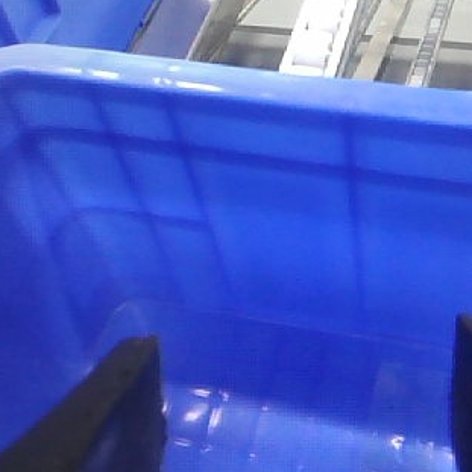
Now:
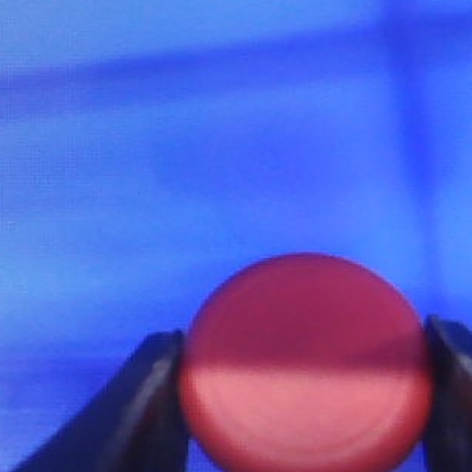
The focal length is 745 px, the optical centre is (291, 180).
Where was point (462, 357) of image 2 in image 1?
on the gripper
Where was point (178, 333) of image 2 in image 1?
on the gripper
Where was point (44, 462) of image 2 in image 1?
on the gripper
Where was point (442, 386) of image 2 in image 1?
on the gripper
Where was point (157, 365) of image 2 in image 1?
on the gripper
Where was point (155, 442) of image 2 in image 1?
on the gripper
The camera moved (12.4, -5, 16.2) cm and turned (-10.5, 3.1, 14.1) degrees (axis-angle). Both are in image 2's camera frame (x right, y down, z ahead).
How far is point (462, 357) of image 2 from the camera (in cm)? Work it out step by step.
Same point in image 1: it moves with the camera, so can't triangulate
Depth ≈ 9.9 cm
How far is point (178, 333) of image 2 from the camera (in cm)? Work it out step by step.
Same point in image 1: it moves with the camera, so can't triangulate
Depth ≈ 11.3 cm
